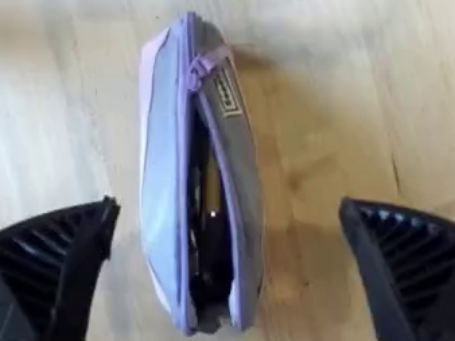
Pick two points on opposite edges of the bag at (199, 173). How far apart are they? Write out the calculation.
Actual size ~ 7.5 cm
Edge pixels: (142, 173), (257, 173)
Apparent size = 257 - 142 = 115 px
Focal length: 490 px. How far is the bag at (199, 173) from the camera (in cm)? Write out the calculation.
Distance = focal length * actual size / apparent size = 490 * 7.5 / 115 = 32.0 cm
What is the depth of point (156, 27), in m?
0.399
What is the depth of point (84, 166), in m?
0.391
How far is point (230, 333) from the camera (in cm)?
39.2
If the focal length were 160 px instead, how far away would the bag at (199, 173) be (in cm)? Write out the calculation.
Distance = focal length * actual size / apparent size = 160 * 7.5 / 115 = 10.4 cm
